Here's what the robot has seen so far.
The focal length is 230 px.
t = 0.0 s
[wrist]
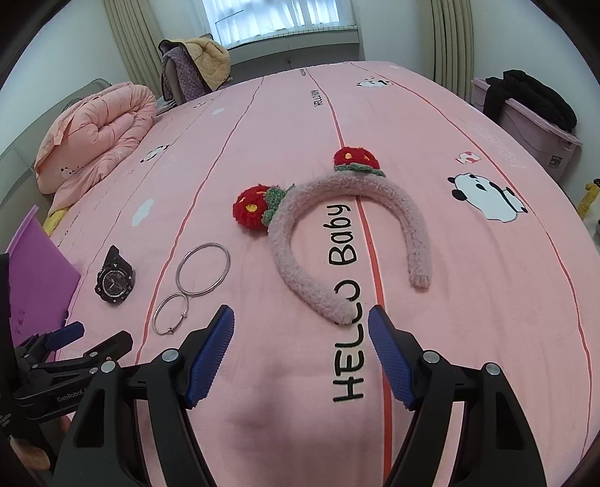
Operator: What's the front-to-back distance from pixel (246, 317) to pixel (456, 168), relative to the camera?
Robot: 5.5 centimeters.
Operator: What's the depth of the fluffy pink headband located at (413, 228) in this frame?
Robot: 19.2 centimeters.
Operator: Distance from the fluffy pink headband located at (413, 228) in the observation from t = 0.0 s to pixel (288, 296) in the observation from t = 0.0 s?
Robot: 12.9 centimeters.
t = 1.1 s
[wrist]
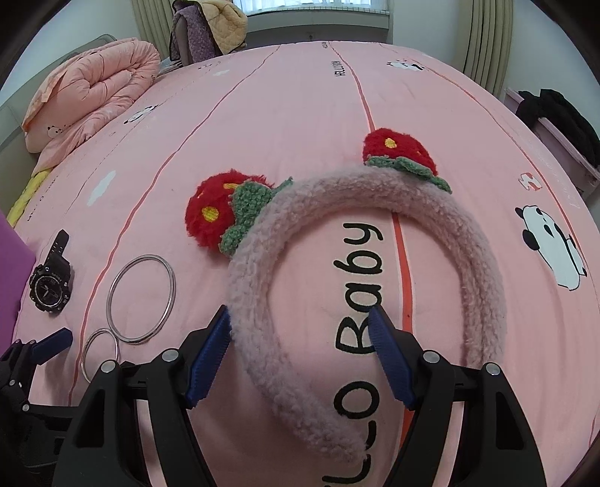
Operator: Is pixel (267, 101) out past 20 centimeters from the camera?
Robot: Yes.
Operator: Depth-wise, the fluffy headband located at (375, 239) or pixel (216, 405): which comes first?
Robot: Pixel (216, 405).
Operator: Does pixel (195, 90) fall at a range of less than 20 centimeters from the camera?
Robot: No.
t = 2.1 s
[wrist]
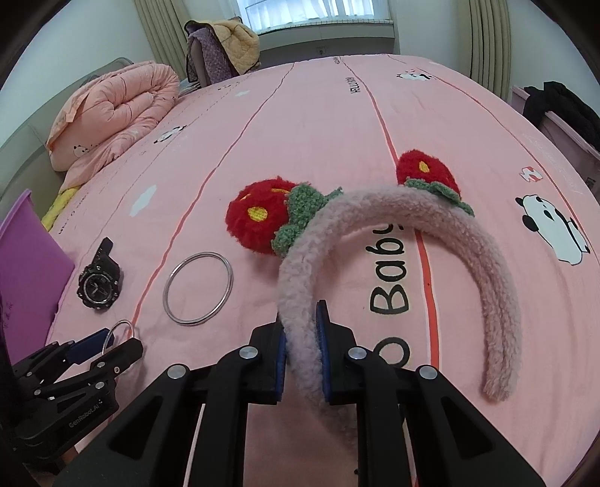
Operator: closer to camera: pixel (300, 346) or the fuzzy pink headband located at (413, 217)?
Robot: Pixel (300, 346).
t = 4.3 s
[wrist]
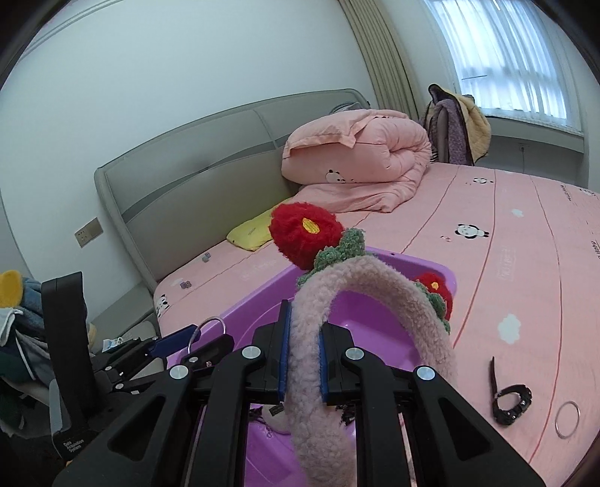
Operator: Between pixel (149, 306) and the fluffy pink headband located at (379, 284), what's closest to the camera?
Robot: The fluffy pink headband located at (379, 284).
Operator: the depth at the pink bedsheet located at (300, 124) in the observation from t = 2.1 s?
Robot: 33.7 centimeters.
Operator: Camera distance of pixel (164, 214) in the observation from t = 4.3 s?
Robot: 90.8 centimeters.
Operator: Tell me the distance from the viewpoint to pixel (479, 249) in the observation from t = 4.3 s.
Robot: 52.4 centimeters.
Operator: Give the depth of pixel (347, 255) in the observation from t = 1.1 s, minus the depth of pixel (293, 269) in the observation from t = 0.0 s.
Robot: -5.6 centimeters.
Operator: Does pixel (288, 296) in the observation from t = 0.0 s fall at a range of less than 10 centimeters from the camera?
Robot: No.
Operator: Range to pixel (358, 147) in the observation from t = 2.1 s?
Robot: 25.6 centimeters.
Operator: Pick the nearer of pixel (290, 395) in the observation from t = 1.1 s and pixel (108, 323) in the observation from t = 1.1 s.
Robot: Pixel (290, 395) in the observation from t = 1.1 s.
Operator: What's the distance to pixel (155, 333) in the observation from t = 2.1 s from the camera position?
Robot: 16.4 centimeters.
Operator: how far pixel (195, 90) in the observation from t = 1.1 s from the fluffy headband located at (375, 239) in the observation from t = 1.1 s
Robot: 61.9 centimeters.
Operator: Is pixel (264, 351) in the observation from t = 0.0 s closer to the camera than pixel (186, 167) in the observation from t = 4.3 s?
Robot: Yes.
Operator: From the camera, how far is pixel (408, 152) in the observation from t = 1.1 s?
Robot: 13.4 centimeters.
